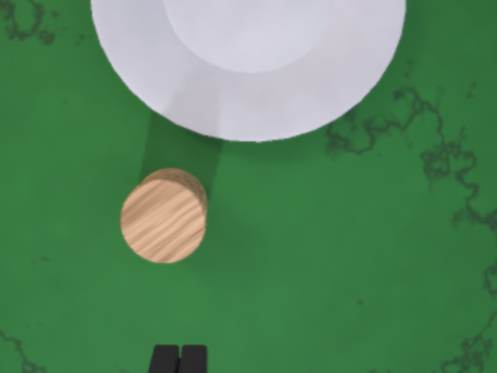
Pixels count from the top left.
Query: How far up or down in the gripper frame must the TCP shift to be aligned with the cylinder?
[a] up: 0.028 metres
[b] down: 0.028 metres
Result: a
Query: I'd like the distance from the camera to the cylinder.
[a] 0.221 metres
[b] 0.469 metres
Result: a
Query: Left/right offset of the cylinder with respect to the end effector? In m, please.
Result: Left: 0.013 metres.
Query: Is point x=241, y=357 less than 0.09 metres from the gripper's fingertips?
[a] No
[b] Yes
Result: a
